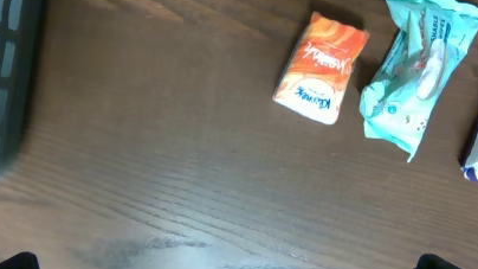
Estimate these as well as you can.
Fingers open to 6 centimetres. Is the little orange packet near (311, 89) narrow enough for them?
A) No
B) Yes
B
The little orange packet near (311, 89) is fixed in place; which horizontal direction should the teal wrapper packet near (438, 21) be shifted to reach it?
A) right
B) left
B
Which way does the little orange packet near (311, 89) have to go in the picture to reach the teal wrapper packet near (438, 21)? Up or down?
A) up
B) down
A
